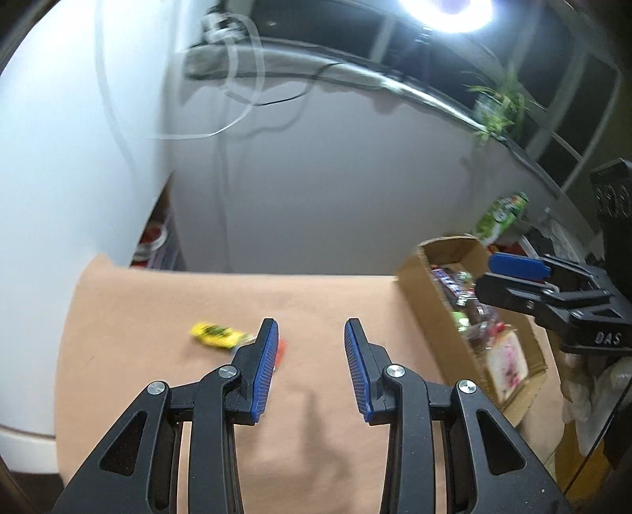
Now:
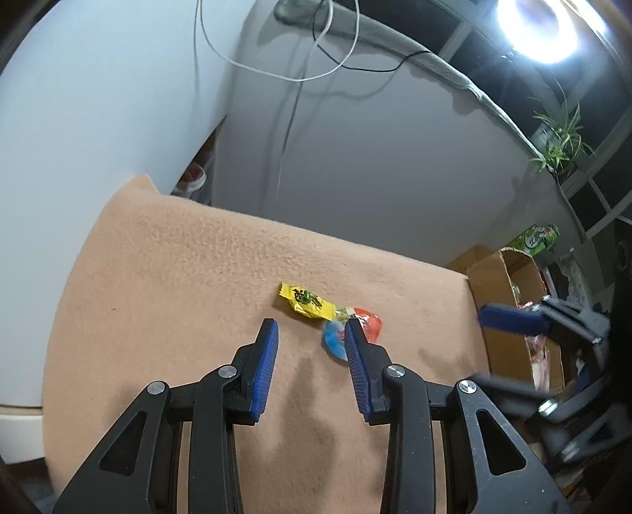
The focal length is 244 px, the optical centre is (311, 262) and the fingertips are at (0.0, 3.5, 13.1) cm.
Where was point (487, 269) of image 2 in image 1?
[411, 268]
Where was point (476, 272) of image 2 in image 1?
[403, 272]
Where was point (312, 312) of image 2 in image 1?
[218, 342]
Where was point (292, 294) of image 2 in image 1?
[201, 331]
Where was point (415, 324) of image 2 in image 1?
[332, 339]
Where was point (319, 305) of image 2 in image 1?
[225, 336]
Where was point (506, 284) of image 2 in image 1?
[429, 280]
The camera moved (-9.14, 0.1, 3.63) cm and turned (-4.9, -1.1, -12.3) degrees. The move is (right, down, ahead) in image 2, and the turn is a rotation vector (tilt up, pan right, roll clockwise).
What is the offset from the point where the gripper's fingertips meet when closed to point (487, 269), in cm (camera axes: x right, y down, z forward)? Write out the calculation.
Same point in image 1: (411, 268)
Lens distortion: too large to triangulate
Depth ≈ 24.5 cm
Right of the camera ≈ 21.8 cm
Down from the camera ≈ 0.9 cm
Offset = (right, down, depth) - fingertips = (21.8, 0.9, 24.5) - (0.0, 3.5, 13.1) = (21.8, -2.6, 11.4) cm
Is that point where the fingertips would close? no
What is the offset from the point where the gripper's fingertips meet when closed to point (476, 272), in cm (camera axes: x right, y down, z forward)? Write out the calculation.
Same point in image 1: (403, 272)
Lens distortion: too large to triangulate
Depth ≈ 26.3 cm
Right of the camera ≈ 21.3 cm
Down from the camera ≈ 1.3 cm
Offset = (right, down, depth) - fingertips = (21.3, 1.3, 26.3) - (0.0, 3.5, 13.1) = (21.3, -2.2, 13.2) cm
Is that point where the fingertips would close? no
